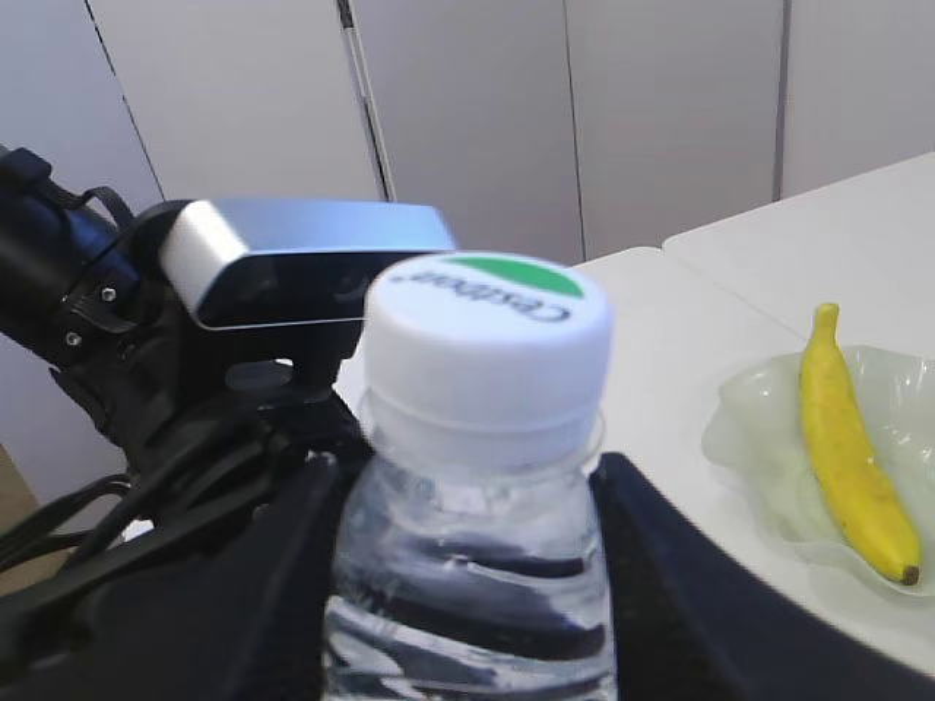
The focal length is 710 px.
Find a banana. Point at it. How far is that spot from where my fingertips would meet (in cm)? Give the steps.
Where the fingertips would meet: at (463, 472), depth: about 12.1 cm
Banana: at (850, 446), depth: about 50.0 cm
Forward = object depth - fingertip depth = 50.0 - 12.1 = 37.9 cm
Right of the fingertips: about 26.4 cm
Down from the fingertips: about 6.0 cm
Straight-line distance = sqrt(forward^2 + right^2 + down^2) = sqrt(37.9^2 + 26.4^2 + 6.0^2) = 46.6 cm
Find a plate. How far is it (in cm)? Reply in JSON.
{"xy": [760, 424], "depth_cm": 53.8}
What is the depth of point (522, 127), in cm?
151.1
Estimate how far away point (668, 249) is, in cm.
86.9
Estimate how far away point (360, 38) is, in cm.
131.5
